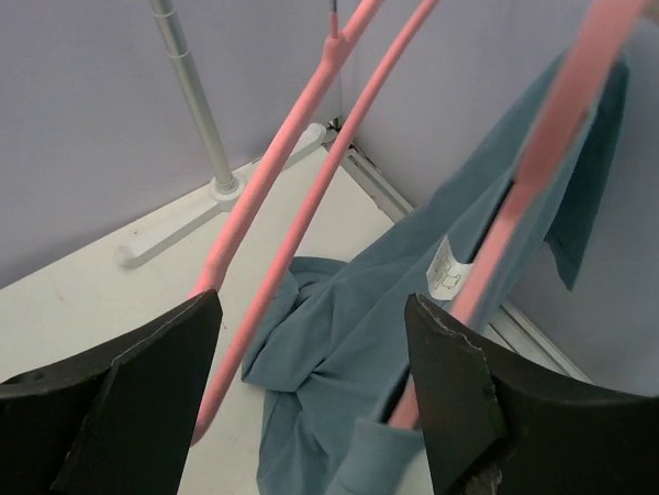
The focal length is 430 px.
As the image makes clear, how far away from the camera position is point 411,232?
47.8cm

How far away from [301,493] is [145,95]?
501 mm

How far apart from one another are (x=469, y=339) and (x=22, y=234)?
0.657m

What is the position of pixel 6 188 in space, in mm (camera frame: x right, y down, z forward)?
(-397, -72, 524)

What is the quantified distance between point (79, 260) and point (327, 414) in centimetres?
43.0

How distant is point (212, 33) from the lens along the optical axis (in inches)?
21.00

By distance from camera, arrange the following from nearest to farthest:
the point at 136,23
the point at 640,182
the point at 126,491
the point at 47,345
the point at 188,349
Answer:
the point at 126,491, the point at 188,349, the point at 640,182, the point at 136,23, the point at 47,345

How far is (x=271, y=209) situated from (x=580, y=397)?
2.004 feet

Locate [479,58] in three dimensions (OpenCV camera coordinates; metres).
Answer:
(0.154, -0.193, 0.441)

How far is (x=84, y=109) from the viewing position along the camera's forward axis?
0.512m

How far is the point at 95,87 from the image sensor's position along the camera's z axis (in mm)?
501

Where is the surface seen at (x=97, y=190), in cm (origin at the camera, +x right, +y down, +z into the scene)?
(-32.4, -7.9, 59.8)

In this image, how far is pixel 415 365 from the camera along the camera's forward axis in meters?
0.135

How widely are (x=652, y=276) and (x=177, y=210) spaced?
61.0 cm

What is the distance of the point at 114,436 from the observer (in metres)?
0.076

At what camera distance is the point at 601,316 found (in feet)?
1.549

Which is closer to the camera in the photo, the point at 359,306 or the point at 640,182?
the point at 640,182

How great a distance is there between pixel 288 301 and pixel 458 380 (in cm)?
44.0

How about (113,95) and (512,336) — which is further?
(512,336)

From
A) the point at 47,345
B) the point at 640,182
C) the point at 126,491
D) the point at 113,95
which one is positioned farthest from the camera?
the point at 47,345

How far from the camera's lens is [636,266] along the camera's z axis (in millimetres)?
403

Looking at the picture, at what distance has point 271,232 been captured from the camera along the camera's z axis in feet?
2.080

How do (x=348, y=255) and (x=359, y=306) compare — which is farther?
(x=348, y=255)
